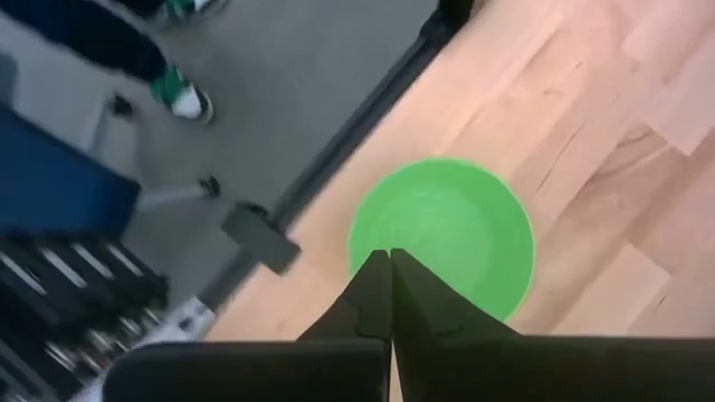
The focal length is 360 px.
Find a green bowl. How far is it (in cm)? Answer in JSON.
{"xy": [440, 211], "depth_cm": 27.7}
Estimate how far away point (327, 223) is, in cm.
28.0
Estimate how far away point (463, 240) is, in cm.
27.5
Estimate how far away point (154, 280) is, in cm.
43.9
